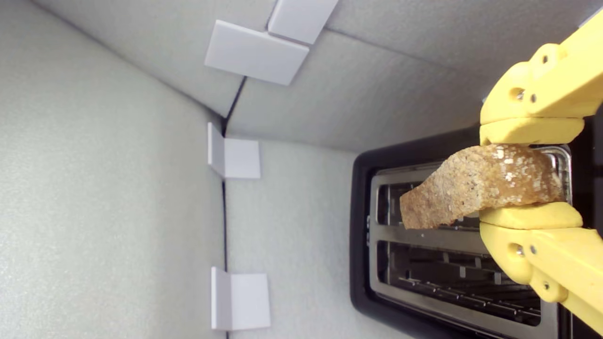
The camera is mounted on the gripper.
Prompt: If I'm looking through this camera, how far away is the point at x=305, y=72?
Response: 53.0 cm

Prompt: depth from camera for the point at x=464, y=61
Response: 53.0 cm

Prompt: Depth estimate for the point at x=361, y=185, please.
Response: 53.0 cm

Prompt: please estimate depth for the point at x=334, y=146
Response: 71.8 cm

Prompt: Check whether the distance from the camera to the point at x=218, y=243 exceeds 120 cm. True or false?
Response: False

